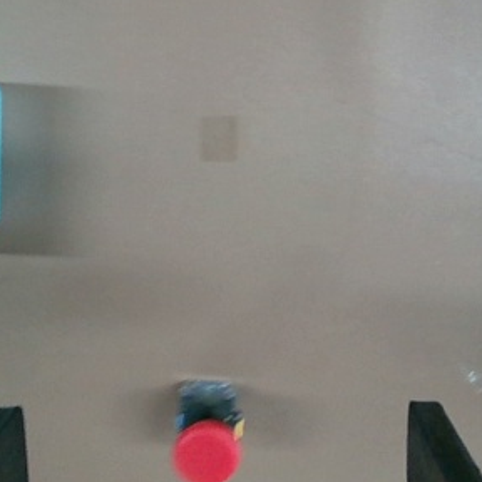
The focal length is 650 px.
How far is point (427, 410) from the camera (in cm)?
14.3
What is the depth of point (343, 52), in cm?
43.2
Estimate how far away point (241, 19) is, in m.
0.424
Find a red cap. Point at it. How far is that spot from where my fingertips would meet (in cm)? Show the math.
Where the fingertips would meet: at (220, 419), depth: about 16.4 cm
Red cap: at (206, 447), depth: about 37.0 cm
Ahead = object depth - fingertip depth = 37.0 - 16.4 = 20.6 cm
Right of the fingertips: about -2.1 cm
Down from the fingertips: about 9.4 cm
Distance = sqrt(ahead^2 + right^2 + down^2) = sqrt(20.6^2 + (-2.1)^2 + 9.4^2) = 22.7 cm
